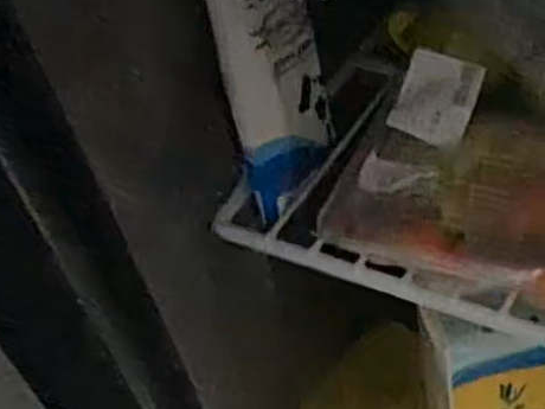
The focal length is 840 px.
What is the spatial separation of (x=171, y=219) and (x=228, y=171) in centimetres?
4.6

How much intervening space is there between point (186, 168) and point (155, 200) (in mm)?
27

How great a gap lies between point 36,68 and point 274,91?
12.2cm

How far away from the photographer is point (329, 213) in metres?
0.385

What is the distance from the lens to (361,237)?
38.8cm

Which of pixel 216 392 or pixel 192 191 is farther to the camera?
pixel 216 392

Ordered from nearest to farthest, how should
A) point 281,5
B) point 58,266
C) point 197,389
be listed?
point 58,266 < point 281,5 < point 197,389

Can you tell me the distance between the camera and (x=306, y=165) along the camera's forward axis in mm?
434

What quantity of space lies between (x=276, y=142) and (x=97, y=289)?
0.356 ft

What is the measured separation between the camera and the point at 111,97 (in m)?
0.366

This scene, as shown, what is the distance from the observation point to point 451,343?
423 millimetres

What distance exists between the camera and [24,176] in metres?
0.326

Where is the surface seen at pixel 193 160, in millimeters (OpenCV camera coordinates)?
(-37, -21, 423)

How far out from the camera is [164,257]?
0.417 m

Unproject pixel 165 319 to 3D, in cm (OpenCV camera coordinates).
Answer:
(-5.2, 5.7, 42.7)

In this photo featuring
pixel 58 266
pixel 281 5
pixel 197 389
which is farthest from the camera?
pixel 197 389

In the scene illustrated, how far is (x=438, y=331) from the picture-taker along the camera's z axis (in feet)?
1.396

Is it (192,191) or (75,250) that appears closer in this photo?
(75,250)

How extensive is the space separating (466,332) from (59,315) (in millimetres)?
192

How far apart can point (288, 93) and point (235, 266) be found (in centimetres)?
10.8

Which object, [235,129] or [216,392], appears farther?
[216,392]

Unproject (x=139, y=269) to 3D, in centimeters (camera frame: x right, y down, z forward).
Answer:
(-6.0, 3.0, 40.2)

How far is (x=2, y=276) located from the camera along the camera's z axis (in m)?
0.329
